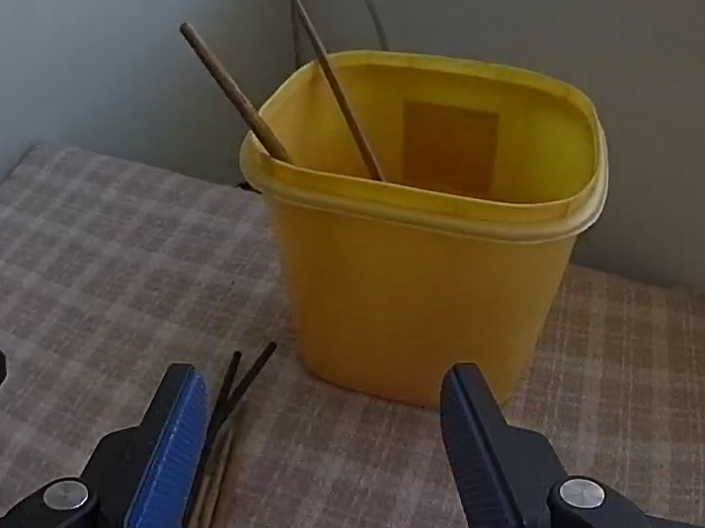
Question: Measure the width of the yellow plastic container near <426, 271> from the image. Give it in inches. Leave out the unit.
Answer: 4.5

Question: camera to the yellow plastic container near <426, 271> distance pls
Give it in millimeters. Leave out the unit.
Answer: 222

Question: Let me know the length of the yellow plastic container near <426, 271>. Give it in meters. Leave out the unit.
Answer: 0.167

